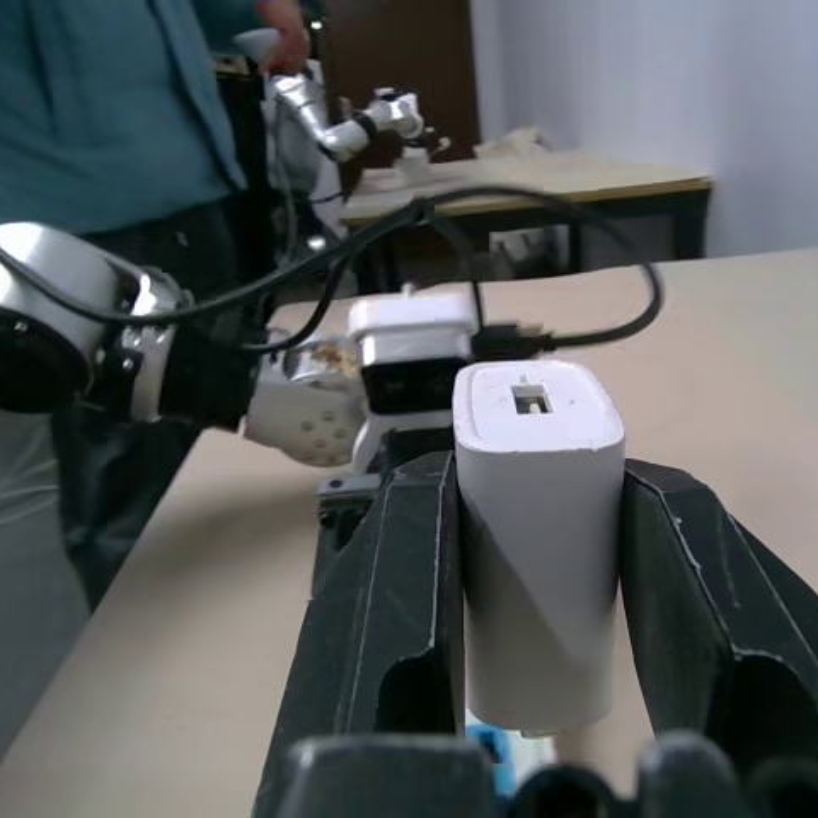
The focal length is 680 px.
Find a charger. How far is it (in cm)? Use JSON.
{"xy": [537, 510], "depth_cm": 8.5}
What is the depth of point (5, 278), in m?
0.274
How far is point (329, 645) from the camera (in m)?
0.061
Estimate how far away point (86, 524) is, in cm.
95.3
